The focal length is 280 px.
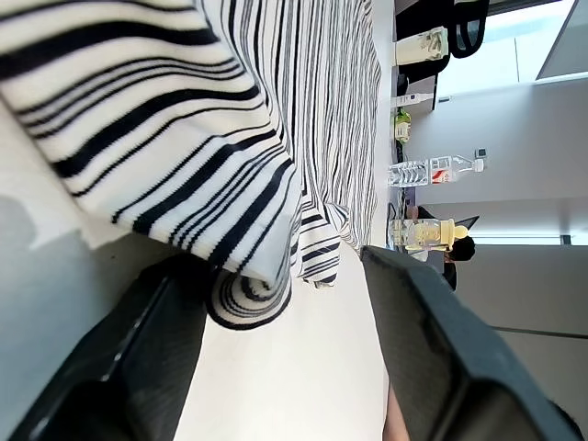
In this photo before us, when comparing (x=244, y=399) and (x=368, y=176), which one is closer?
(x=244, y=399)

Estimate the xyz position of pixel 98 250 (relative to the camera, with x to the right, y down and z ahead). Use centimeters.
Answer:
(-4.9, 0.3, 7.0)

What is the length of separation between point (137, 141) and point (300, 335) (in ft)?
0.499

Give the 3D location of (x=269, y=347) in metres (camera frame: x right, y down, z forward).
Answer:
(-0.012, 0.058, 0.146)

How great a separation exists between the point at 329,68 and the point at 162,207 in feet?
0.712

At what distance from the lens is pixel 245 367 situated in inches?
4.91

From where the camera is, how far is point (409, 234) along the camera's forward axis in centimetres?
79.5

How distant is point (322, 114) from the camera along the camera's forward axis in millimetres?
213

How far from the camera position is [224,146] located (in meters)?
0.082

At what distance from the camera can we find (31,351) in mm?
62

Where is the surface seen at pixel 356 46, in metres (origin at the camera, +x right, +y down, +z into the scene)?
(0.073, -0.218, 0.318)

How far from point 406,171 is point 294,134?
72.7 centimetres

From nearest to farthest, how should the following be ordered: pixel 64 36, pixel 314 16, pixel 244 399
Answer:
1. pixel 64 36
2. pixel 244 399
3. pixel 314 16

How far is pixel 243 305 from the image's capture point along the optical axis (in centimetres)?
8.2

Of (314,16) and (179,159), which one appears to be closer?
(179,159)

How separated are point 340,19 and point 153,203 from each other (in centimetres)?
27.9

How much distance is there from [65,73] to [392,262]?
91 millimetres

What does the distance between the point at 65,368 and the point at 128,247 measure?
31 mm

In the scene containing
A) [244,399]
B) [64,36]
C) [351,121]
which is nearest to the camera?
[64,36]

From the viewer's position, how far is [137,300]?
0.207ft

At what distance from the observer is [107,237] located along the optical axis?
0.071 metres

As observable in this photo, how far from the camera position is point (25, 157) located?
61 millimetres

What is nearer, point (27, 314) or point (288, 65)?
point (27, 314)
